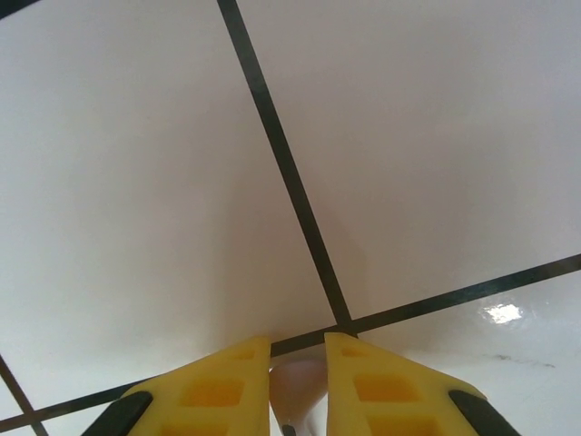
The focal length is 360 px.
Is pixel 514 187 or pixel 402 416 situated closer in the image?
pixel 402 416

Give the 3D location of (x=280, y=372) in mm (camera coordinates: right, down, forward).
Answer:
(-2, 39, 93)

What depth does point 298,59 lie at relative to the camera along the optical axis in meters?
0.078

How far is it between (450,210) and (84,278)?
9.5 centimetres

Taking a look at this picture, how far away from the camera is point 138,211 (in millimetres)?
90

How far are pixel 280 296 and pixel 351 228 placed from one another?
25 millimetres

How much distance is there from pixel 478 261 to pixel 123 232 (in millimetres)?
89

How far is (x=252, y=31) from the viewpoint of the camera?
0.255 ft

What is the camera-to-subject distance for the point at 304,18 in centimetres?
7.6

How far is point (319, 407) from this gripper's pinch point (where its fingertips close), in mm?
17

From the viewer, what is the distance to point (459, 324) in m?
0.090

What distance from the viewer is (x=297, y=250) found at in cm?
8.9

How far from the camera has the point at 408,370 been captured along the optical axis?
70 millimetres

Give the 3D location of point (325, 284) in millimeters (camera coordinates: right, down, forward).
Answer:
(9, 16, 90)

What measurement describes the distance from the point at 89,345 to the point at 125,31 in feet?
0.271

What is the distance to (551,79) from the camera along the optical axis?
0.075m

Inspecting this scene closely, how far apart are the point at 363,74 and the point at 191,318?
0.243 ft

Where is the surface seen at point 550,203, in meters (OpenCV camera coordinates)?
(0.060, -0.004, 0.081)

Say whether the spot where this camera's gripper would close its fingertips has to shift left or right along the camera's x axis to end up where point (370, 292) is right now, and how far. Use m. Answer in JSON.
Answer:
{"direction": "right", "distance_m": 0.018}

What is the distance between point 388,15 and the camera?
75 millimetres

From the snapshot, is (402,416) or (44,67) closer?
(402,416)

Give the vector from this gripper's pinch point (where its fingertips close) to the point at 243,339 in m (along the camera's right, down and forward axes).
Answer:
(-0.015, -0.003, 0.003)

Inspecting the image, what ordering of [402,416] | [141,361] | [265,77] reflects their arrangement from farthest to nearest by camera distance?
[141,361]
[265,77]
[402,416]

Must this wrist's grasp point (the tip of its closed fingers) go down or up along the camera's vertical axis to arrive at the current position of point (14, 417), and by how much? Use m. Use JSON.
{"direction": "down", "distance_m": 0.025}

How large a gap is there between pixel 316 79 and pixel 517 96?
44mm

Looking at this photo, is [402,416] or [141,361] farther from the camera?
[141,361]

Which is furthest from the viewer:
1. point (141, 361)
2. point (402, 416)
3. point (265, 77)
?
point (141, 361)
